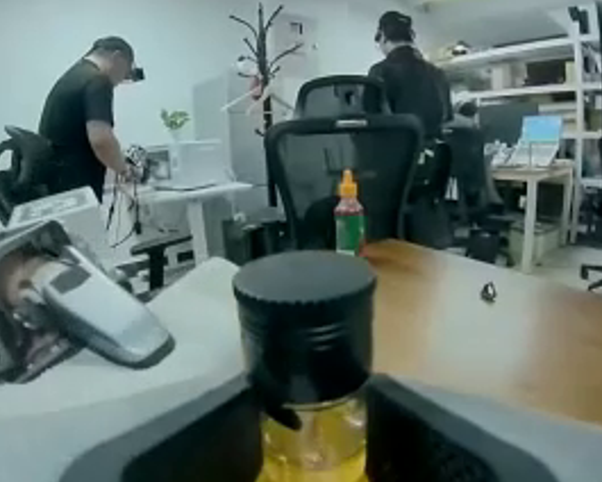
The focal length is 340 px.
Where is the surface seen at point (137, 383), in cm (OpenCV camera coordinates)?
(-6.9, 6.1, 13.6)

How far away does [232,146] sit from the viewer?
2.22 meters

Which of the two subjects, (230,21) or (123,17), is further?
(230,21)

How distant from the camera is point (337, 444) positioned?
3.85 inches

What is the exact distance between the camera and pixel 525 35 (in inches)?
137.43

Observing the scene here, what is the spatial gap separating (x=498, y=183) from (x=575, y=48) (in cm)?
142.2

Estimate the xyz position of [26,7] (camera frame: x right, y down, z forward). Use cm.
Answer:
(-210.3, -167.7, 184.2)

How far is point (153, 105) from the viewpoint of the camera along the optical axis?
2.49 m

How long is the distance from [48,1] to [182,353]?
316.1 cm

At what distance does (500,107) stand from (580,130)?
30.08 inches

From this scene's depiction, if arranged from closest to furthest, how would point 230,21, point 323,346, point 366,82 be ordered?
point 323,346 → point 366,82 → point 230,21

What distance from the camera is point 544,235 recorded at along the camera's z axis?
2435 mm

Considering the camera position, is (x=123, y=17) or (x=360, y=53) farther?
(x=360, y=53)

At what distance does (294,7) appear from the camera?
2769 millimetres

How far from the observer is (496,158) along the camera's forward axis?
2469 mm

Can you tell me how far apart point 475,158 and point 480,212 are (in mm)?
422

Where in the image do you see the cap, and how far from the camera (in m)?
(305, 312), 0.083 m

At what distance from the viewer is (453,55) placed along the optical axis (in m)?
3.32
